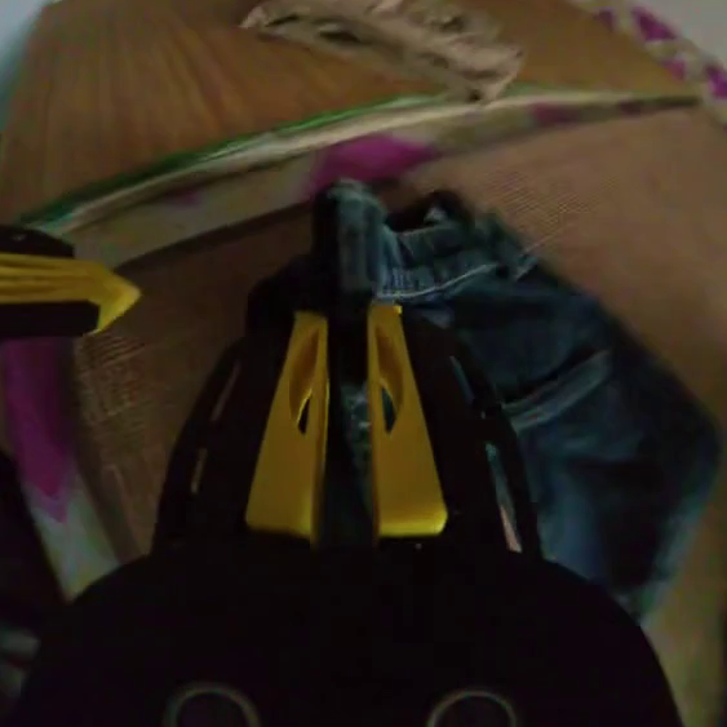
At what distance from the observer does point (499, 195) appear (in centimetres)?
42.9

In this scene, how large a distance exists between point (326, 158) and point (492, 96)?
330 millimetres

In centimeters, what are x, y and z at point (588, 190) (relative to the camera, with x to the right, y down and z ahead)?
(36.2, -26.2, 47.5)

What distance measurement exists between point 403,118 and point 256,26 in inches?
15.18

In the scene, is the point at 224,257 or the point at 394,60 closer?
the point at 224,257

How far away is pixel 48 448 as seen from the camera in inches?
10.36

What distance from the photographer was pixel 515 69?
1.719ft

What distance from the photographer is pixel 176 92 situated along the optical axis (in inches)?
16.36

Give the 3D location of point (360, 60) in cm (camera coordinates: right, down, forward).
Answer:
(-0.2, -50.0, 47.5)

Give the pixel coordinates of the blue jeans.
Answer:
(532, 373)

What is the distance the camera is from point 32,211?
0.319m

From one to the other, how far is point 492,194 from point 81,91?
70.2 centimetres

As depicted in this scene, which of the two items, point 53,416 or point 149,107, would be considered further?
point 149,107

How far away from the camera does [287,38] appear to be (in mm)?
482

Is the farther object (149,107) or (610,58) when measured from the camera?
(610,58)

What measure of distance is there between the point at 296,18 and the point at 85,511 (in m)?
0.803

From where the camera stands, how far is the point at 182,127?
1.284 feet

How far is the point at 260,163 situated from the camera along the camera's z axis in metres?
0.408
